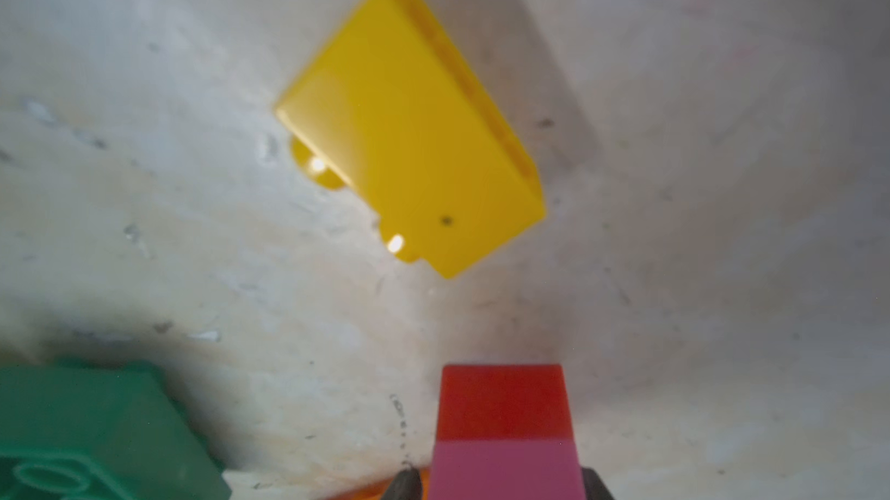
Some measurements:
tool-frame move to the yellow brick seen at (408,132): Left: 1.3 centimeters, then up: 8.1 centimeters, then back: 1.2 centimeters.
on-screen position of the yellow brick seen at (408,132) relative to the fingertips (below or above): Above.
